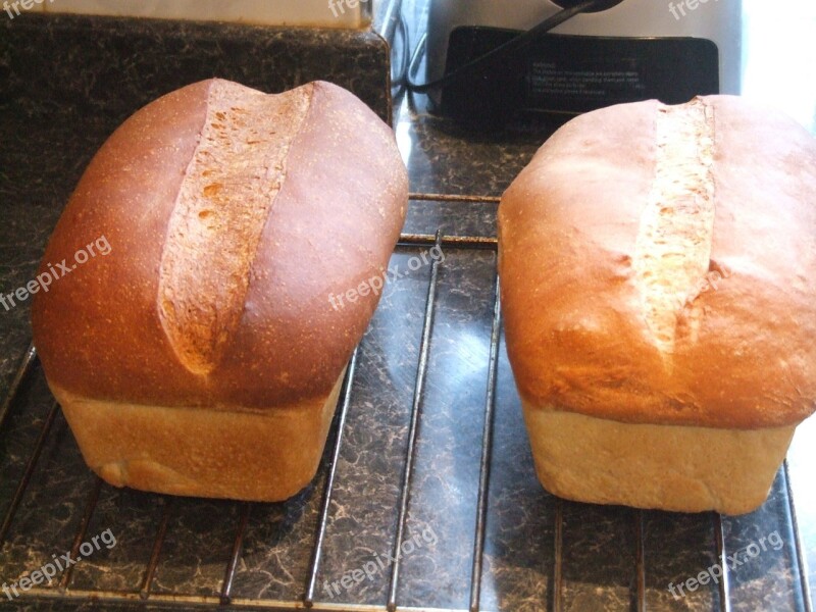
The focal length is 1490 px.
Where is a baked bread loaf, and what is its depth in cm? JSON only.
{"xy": [218, 285], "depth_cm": 66.0}
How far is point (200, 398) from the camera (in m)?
0.649
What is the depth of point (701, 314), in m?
0.643
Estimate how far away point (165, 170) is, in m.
0.703
